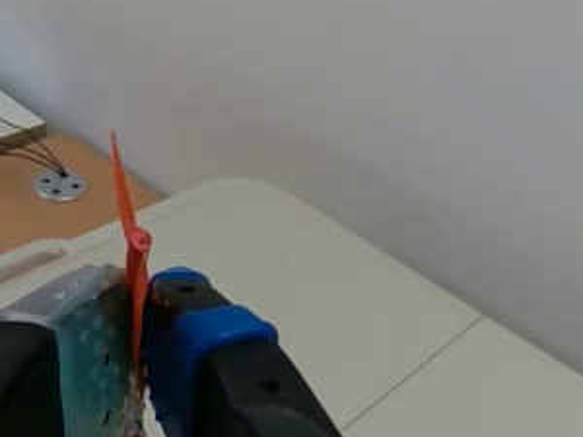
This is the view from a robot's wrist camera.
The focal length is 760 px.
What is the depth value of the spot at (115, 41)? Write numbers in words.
one hundred four centimetres
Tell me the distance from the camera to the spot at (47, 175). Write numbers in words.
one hundred nine centimetres
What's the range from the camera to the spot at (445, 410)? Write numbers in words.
fifty-four centimetres
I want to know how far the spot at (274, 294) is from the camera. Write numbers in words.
sixty-one centimetres
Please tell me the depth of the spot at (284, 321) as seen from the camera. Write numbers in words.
fifty-nine centimetres
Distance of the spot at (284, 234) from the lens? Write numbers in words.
sixty-eight centimetres
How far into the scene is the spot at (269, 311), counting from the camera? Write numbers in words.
fifty-nine centimetres
